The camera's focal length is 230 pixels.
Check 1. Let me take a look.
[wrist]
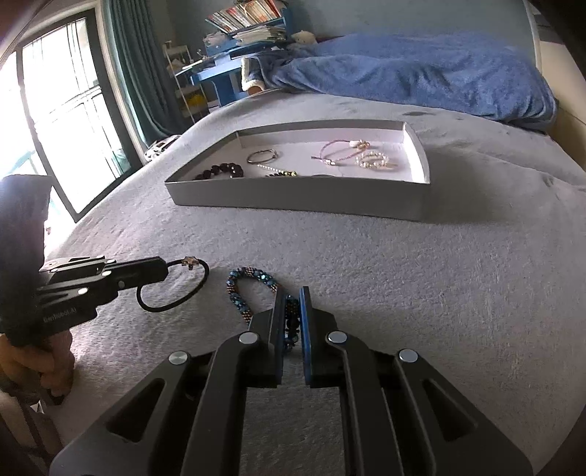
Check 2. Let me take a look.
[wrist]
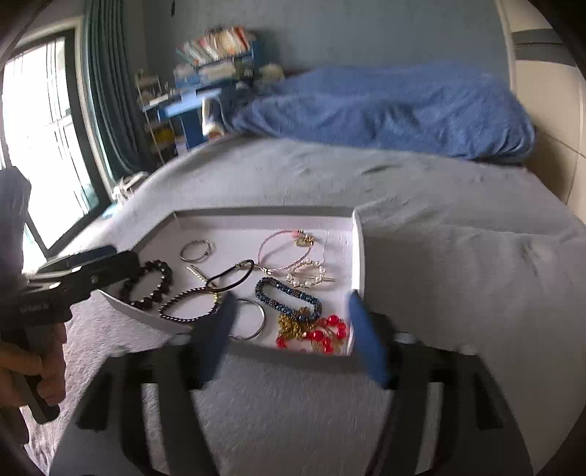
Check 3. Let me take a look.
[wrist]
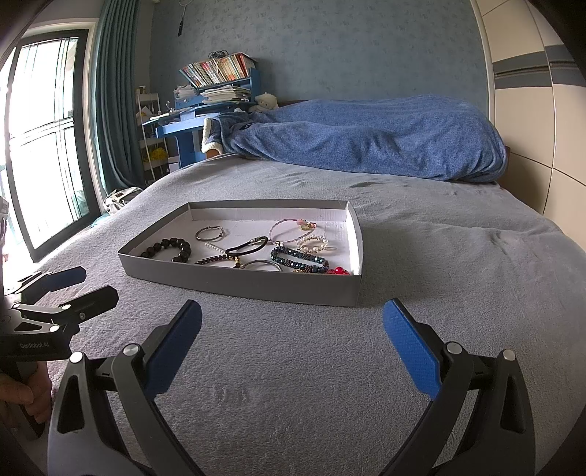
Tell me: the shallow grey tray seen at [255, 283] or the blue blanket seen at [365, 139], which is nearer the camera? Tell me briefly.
Looks like the shallow grey tray.
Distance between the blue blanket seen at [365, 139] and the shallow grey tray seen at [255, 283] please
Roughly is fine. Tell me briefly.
The distance is about 818 millimeters.
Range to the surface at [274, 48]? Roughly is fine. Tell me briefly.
Looks like 1310 millimeters.
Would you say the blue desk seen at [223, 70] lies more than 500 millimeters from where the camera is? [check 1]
yes
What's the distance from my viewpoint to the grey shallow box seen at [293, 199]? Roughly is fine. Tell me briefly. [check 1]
About 199 millimeters.
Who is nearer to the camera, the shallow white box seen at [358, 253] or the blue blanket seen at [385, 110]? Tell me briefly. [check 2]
The shallow white box is nearer.
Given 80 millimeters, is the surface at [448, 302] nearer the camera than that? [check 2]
no
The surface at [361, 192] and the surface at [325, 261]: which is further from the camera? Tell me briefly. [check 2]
The farther one is the surface at [361, 192].
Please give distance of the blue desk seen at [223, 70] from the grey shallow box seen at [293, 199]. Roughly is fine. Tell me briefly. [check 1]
Looks like 1586 millimeters.
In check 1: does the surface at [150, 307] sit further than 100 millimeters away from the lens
yes
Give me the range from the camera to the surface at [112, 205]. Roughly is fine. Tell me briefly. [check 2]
1536 millimeters, roughly.
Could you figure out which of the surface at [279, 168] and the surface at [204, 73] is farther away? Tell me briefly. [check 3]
The surface at [204, 73] is more distant.
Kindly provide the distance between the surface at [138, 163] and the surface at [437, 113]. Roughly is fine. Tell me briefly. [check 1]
Straight line: 2259 millimeters.
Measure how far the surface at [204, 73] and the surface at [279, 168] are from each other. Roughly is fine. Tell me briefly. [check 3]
About 1342 millimeters.
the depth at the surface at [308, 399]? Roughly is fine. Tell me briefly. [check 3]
I'd say 121 millimeters.
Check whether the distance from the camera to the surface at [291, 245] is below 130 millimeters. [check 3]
no
